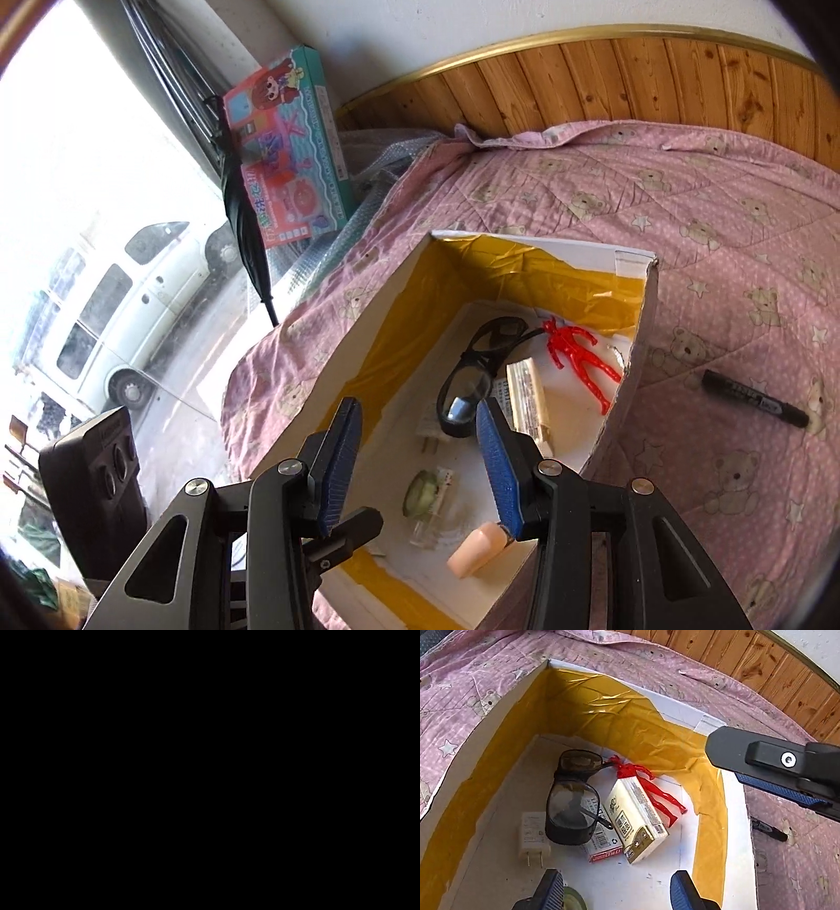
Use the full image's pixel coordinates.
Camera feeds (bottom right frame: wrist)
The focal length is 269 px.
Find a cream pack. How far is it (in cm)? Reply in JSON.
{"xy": [636, 823], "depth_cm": 25.9}
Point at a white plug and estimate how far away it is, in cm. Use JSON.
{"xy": [533, 836], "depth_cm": 24.7}
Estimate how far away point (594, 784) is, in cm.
32.9
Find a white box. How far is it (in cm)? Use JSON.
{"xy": [741, 843], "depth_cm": 19.7}
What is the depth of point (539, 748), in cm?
33.3
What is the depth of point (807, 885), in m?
0.342
